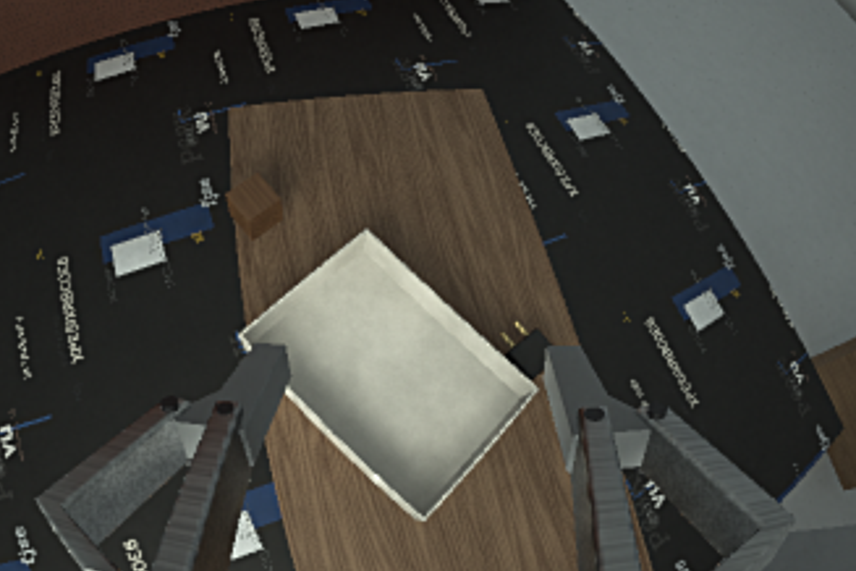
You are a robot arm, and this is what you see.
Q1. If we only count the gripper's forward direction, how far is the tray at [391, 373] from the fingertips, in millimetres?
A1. The fingertips would draw level with the tray at [391, 373] after a forward move of 265 millimetres.

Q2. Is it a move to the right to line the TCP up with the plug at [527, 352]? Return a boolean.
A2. true

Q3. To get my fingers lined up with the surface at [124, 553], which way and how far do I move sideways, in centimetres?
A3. For the fingers to line up with the surface at [124, 553], the hand should shift 26.5 centimetres to the left.

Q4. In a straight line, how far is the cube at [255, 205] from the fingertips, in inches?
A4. From the fingertips, the distance to the cube at [255, 205] comes to 14.6 inches.

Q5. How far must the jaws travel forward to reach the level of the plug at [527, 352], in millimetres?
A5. Depth-wise, along the approach, the plug at [527, 352] lies in front of the fingers by 291 millimetres.

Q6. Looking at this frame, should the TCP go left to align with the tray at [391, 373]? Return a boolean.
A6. true

